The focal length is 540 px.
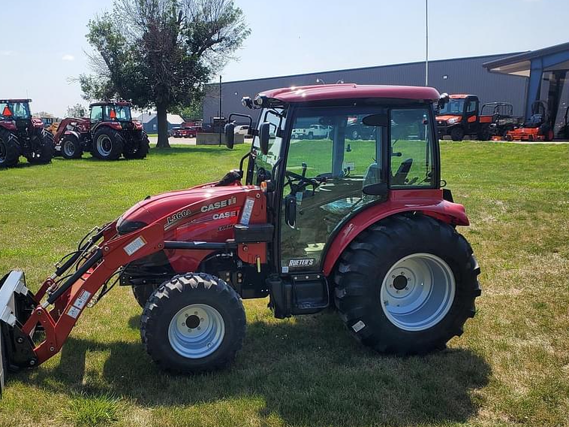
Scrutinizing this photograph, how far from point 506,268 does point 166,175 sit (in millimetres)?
12583

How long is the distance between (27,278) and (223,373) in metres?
3.63

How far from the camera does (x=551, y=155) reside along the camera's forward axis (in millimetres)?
19448

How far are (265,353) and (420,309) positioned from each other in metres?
1.46

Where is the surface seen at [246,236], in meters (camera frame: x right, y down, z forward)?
(-0.33, 0.20, 4.57)

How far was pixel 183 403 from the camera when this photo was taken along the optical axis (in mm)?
3851

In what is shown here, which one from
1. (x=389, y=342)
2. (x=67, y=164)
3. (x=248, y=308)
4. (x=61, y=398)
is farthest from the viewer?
(x=67, y=164)

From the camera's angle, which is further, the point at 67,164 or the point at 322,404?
the point at 67,164

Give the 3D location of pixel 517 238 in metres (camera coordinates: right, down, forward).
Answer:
(3.70, 0.41, 8.91)

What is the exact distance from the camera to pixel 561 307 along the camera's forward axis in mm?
5989

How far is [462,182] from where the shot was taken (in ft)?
50.4

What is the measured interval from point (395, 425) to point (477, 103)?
25469mm

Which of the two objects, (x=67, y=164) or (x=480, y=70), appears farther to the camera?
(x=480, y=70)

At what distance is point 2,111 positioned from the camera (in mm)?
21178

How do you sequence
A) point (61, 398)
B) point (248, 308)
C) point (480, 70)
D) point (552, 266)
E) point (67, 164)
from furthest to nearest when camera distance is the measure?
point (480, 70) → point (67, 164) → point (552, 266) → point (248, 308) → point (61, 398)

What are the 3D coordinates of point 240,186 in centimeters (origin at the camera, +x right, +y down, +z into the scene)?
(-42, -26, 506)

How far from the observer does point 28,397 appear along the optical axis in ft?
12.4

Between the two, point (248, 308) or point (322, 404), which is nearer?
point (322, 404)

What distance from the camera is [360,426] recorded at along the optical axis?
12.1ft

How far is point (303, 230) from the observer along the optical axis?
186 inches

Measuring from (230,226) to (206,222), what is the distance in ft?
0.71

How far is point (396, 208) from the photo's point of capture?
470 cm

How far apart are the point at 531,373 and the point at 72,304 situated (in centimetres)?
375
